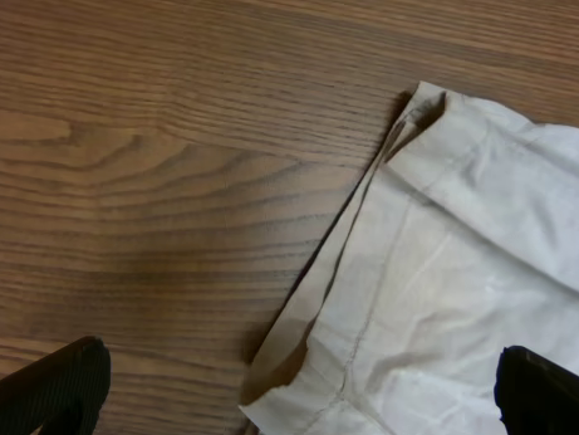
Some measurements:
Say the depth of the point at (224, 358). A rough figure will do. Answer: Maybe 23 centimetres.
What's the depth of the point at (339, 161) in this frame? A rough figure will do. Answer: I'd estimate 24 centimetres.
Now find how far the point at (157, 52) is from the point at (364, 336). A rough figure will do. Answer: 21 centimetres or so.
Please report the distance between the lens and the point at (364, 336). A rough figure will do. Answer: I'd estimate 24 centimetres.
